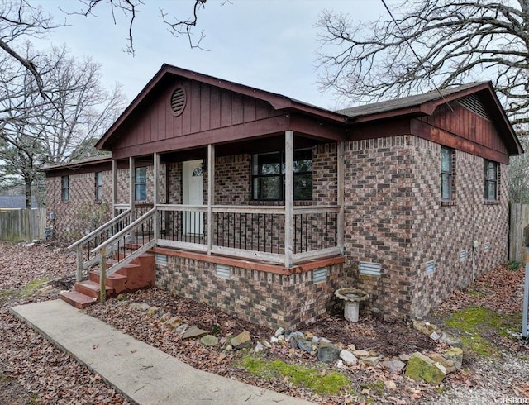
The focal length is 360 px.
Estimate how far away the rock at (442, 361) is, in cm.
454.3
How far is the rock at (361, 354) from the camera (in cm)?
483.6
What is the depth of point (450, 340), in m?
5.238
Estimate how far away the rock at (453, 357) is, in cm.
473.8
